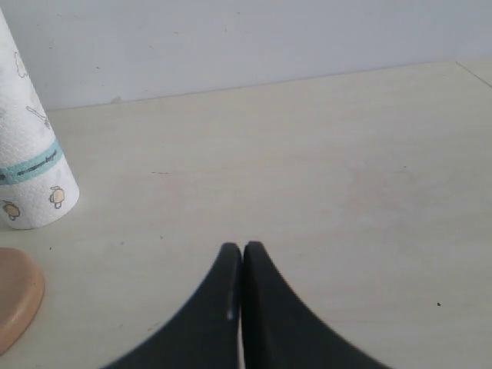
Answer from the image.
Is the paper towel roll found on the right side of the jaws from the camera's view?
no
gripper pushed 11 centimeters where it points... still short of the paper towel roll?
yes
